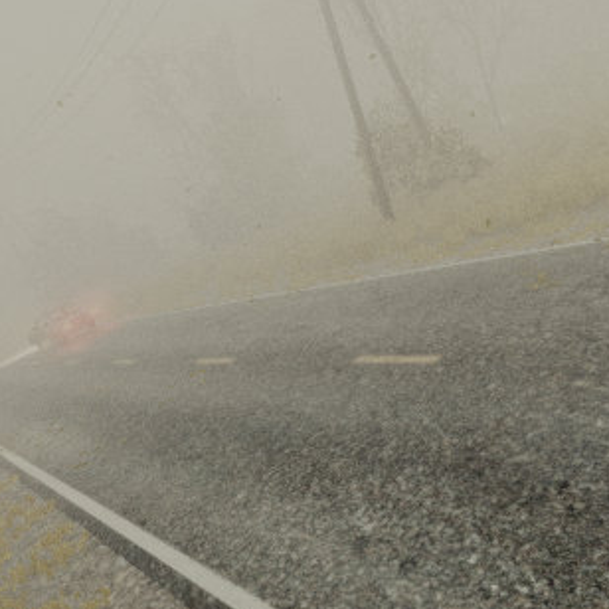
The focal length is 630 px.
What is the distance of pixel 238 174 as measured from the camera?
3251 cm

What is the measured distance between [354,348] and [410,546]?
4663 mm

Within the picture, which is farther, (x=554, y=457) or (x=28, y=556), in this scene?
(x=28, y=556)

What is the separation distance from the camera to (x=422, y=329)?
873 cm

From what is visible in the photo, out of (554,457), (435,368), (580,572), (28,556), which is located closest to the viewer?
(580,572)

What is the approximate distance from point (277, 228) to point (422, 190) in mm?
10972

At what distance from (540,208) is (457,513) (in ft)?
28.2

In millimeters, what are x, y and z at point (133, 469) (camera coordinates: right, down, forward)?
(-2424, 2347, 8721)

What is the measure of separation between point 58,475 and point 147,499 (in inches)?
129

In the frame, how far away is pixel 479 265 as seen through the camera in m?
10.7

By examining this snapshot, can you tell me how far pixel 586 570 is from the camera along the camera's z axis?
12.3 feet

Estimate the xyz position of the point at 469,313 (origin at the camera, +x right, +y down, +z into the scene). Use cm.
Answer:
(218, 15, 852)

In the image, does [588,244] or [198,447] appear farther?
[588,244]

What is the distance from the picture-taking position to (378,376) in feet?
25.6

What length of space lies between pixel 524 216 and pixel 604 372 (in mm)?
7330

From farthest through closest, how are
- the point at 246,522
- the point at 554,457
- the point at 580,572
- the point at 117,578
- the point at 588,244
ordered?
1. the point at 588,244
2. the point at 117,578
3. the point at 246,522
4. the point at 554,457
5. the point at 580,572

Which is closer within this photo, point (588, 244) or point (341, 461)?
point (341, 461)

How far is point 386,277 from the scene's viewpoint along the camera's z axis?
12772 mm

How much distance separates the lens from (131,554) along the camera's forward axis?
666 cm

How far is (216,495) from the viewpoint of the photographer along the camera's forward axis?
683 centimetres
